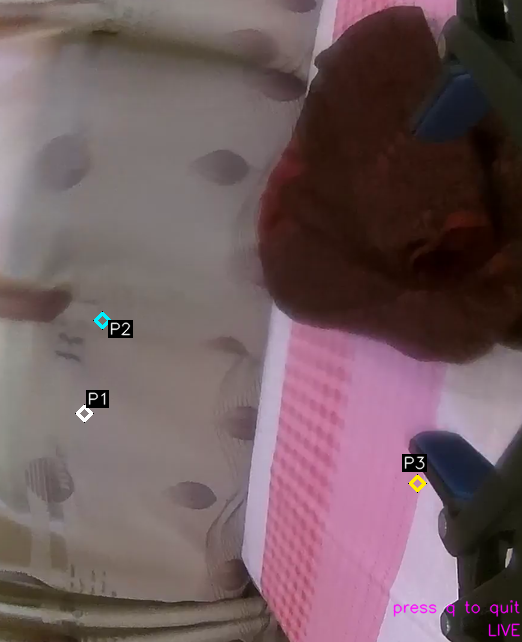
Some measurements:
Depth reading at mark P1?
0.578 m.

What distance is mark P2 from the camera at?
0.564 m.

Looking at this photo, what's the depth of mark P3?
0.378 m.

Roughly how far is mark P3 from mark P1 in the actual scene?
0.430 m.

